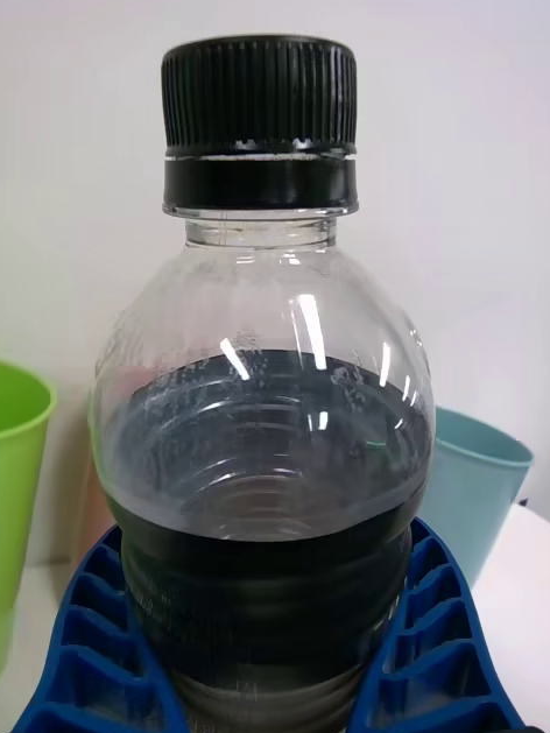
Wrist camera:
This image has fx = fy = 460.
depth of the point at 142,84
A) 17.6 cm
B) 37.0 cm
C) 162.5 cm
D) 77.5 cm
B
Which sits closer to the camera, the point at 60,295 or the point at 507,523, in this frame?
A) the point at 507,523
B) the point at 60,295
B
Tell me how far into the scene the point at 48,249 sits, measured from the camera.
A) 26.0 cm
B) 80.3 cm
C) 55.1 cm
D) 37.8 cm
D
At what distance from the camera does the point at 508,555 appear?
A) 73.1 cm
B) 297.1 cm
C) 116.7 cm
D) 186.2 cm
A
Range to the point at 27,498?
A) 10.5 cm
B) 6.1 cm
C) 30.6 cm
D) 17.9 cm
C
How long would a straight line from the point at 508,555 to the point at 480,56 be?
A) 184.6 cm
B) 299.8 cm
C) 113.7 cm
D) 70.1 cm
D
